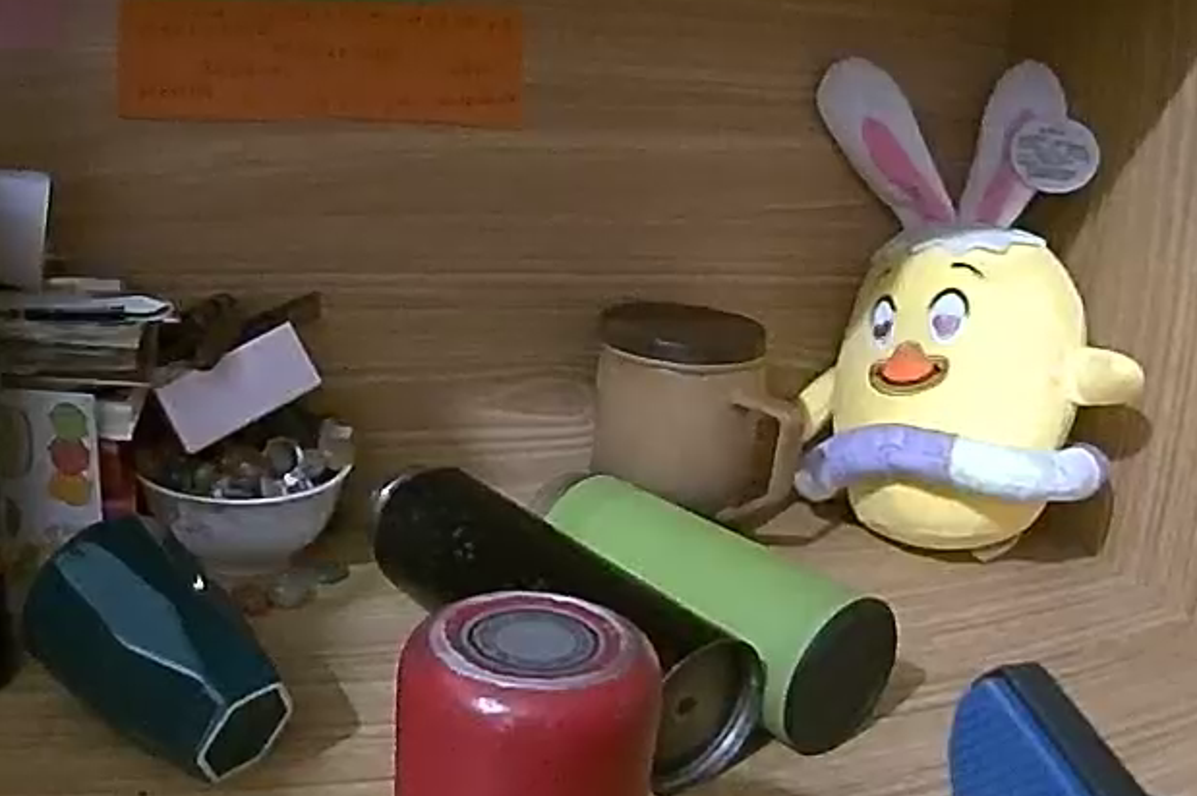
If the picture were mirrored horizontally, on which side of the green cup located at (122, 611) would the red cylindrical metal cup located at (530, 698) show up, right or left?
left
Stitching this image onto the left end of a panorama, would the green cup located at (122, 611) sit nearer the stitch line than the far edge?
no
